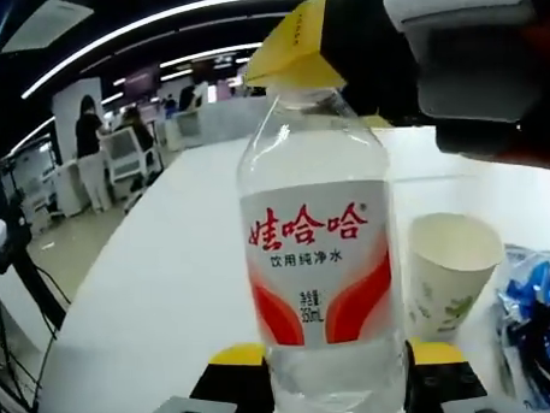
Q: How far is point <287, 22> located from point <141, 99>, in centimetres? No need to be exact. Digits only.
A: 354
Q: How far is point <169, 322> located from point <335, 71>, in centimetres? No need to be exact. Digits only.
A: 23
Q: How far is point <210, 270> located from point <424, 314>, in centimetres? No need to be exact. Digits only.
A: 22
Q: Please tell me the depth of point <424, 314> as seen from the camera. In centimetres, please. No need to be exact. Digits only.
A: 14
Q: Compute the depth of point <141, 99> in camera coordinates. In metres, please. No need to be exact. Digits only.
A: 2.80
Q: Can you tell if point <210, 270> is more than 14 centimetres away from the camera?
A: Yes.
